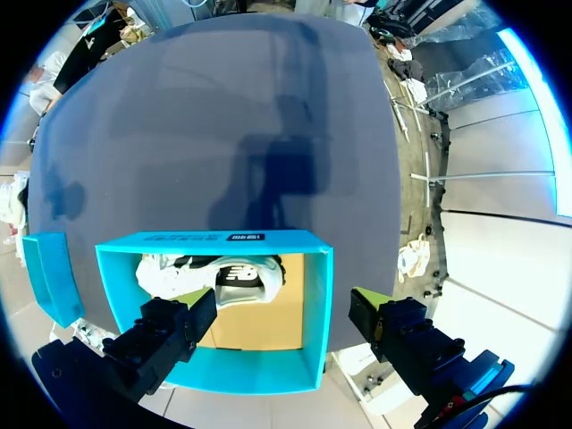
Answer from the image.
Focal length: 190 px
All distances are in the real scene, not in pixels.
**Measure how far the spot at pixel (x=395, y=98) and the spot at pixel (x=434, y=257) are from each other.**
145.7 cm

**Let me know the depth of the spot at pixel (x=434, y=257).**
131.8 cm

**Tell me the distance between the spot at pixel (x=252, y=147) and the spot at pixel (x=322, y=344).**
36.4 cm

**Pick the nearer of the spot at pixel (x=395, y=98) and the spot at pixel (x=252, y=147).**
the spot at pixel (x=252, y=147)

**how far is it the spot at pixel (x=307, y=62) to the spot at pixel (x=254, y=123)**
21.7 cm

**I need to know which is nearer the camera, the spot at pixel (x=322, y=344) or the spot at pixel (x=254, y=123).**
the spot at pixel (x=322, y=344)

